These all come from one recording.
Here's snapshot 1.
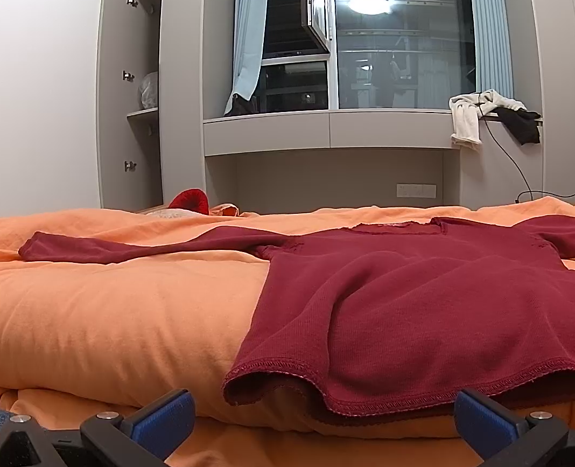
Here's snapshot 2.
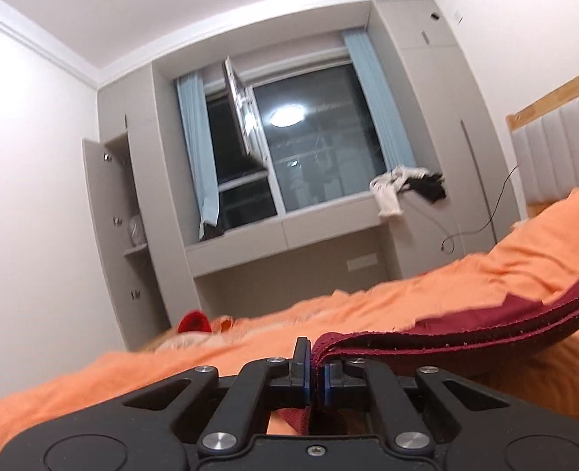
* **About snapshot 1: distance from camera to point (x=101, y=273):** 40 cm.
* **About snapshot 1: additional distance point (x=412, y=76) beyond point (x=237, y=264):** 225 cm.
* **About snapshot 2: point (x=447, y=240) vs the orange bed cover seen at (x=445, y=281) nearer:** The orange bed cover seen at (x=445, y=281).
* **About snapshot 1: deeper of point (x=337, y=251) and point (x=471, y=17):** Point (x=471, y=17).
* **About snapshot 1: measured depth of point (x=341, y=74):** 273 cm.
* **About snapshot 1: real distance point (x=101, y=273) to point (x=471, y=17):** 312 cm.
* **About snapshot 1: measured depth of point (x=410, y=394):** 23 cm.
